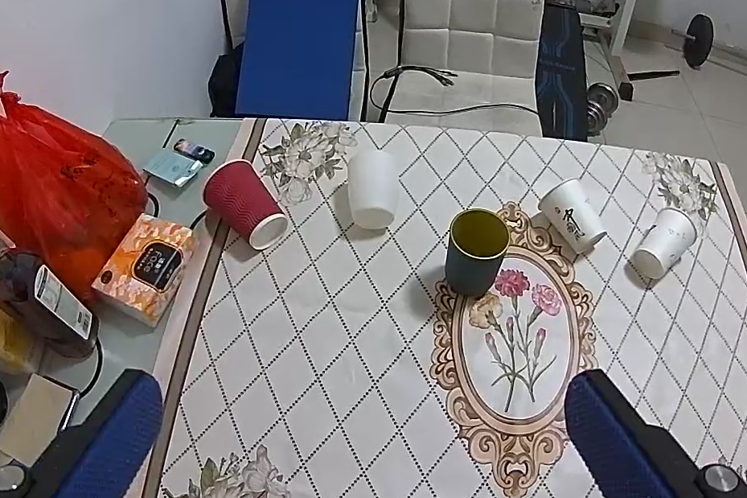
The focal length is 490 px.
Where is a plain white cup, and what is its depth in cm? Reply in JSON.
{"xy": [373, 188], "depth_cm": 68.5}
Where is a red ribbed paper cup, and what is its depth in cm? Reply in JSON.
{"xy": [244, 203], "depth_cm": 66.3}
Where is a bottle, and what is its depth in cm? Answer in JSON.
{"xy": [35, 293], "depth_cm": 48.8}
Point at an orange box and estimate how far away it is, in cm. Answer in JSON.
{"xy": [148, 269], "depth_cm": 62.4}
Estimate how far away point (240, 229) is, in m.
0.668
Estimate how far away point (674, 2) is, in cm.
208.3
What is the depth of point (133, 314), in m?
0.617
